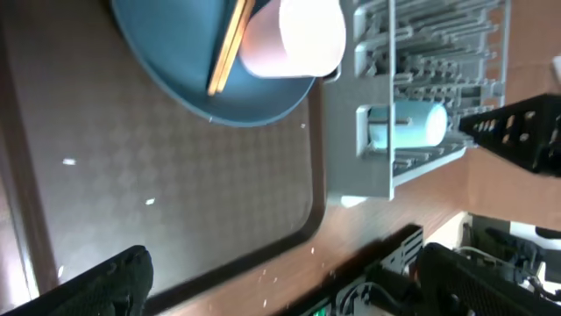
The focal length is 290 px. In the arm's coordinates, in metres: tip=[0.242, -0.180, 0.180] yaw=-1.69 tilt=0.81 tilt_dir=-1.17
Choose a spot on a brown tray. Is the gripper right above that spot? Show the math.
Brown tray: at (127, 175)
Going straight down, the gripper lands at: (128, 182)
Error right in the picture ≈ -0.001 m
Error up in the picture ≈ 0.007 m
Picture right, in the arm's axes = (cos(yaw), sin(yaw)) = (cos(-1.69), sin(-1.69)) = (-0.119, -0.993)
Picture up, in the arm's axes = (-sin(yaw), cos(yaw)) = (0.993, -0.119)
Move = error right × picture right + error up × picture up = -0.001 × (-0.119, -0.993) + 0.007 × (0.993, -0.119) = (0.007, 0.000) m
New position = tip + move = (0.242, -0.180) + (0.007, 0.000) = (0.249, -0.180) m
Length of the move = √(0.007² + 0.000²) = 0.007 m
Lined up (within 0.02 m)? 0.007 < 0.02, so yes
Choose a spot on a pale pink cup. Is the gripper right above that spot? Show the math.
Pale pink cup: at (294, 35)
Going straight down, the gripper lands at: (128, 182)
Error right in the picture ≈ 0.101 m
Error up in the picture ≈ 0.119 m
Picture right, in the arm's axes = (cos(yaw), sin(yaw)) = (cos(-1.69), sin(-1.69)) = (-0.119, -0.993)
Picture up, in the arm's axes = (-sin(yaw), cos(yaw)) = (0.993, -0.119)
Move = error right × picture right + error up × picture up = 0.101 × (-0.119, -0.993) + 0.119 × (0.993, -0.119) = (0.106, -0.114) m
New position = tip + move = (0.242, -0.180) + (0.106, -0.114) = (0.348, -0.294) m
Length of the move = √(0.106² + (-0.114)²) = 0.156 m
Lined up (within 0.02 m)? 0.156 ≥ 0.02, so no
